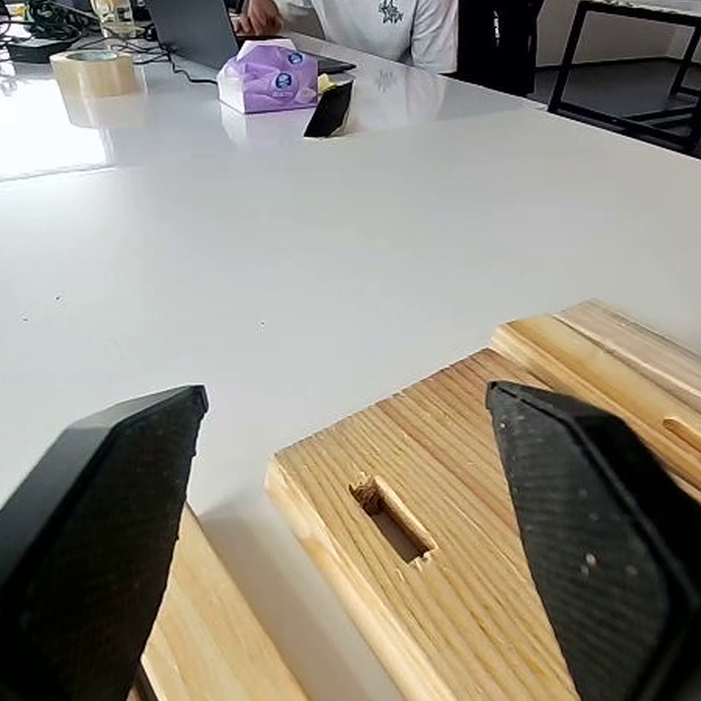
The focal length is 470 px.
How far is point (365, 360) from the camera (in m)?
0.29
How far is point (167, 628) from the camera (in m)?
0.15
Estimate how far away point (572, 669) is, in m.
0.07
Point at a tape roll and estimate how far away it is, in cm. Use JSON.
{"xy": [92, 73], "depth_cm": 67.5}
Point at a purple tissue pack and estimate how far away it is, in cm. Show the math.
Position in the image: (273, 77)
Edge pixels: (217, 79), (316, 72)
Size in the image = √((316 − 217)² + (79 − 72)²) = 99 px
Actual size ≈ 13.9 cm
Distance from the camera = focal length × actual size ÷ size in the image = 470 × 13.9 ÷ 99 = 66.0 cm
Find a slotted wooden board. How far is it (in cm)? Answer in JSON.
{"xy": [452, 619], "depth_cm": 15.0}
